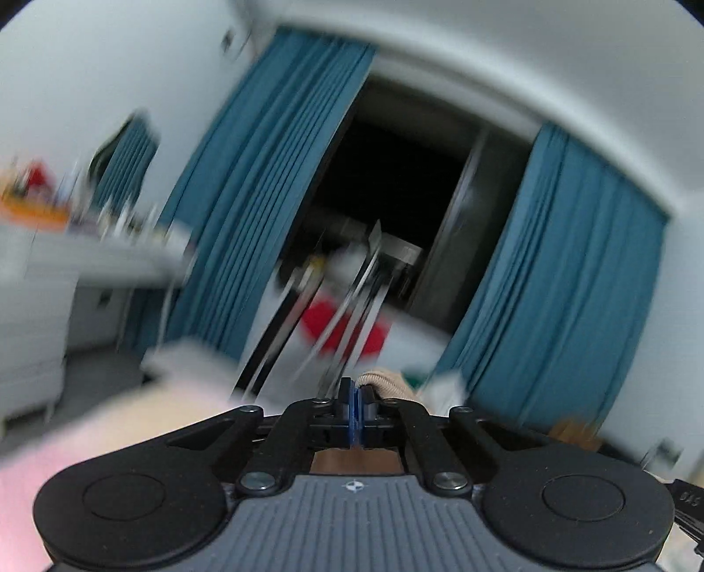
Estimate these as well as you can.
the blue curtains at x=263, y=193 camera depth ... 1.70 metres
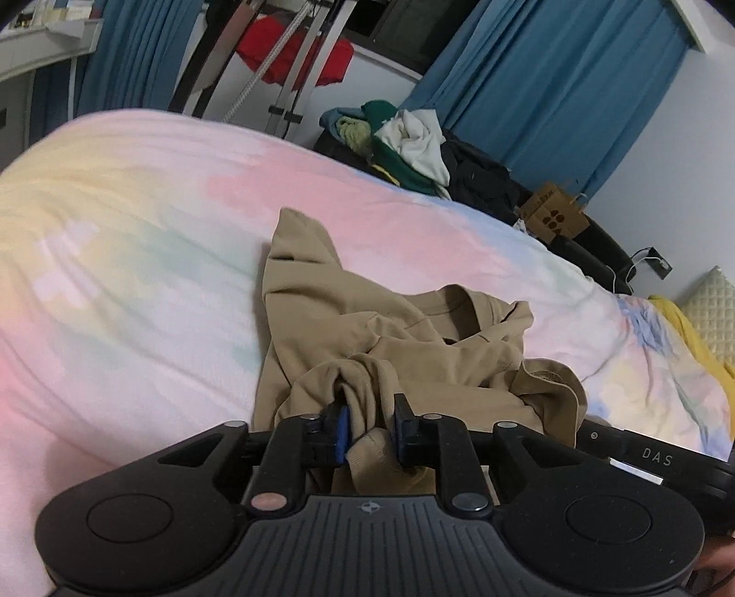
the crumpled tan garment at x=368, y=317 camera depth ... 0.16 metres
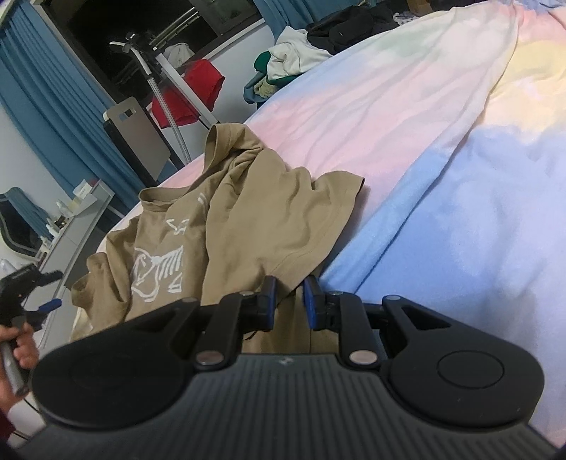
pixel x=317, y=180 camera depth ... 0.20 metres
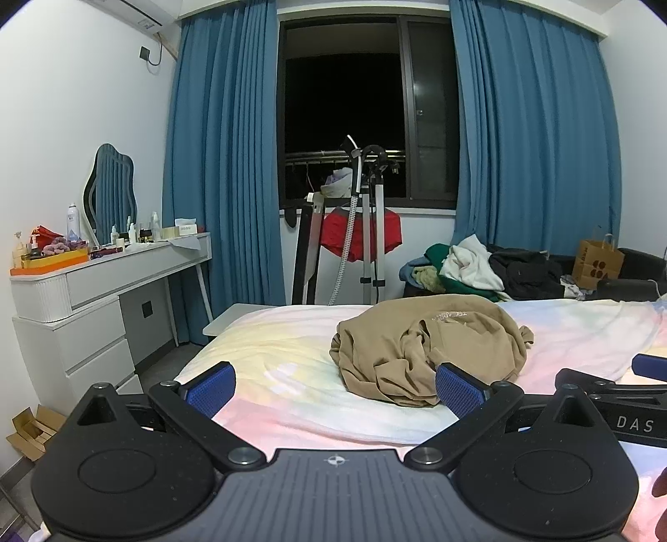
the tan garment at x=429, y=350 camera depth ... 0.47 metres
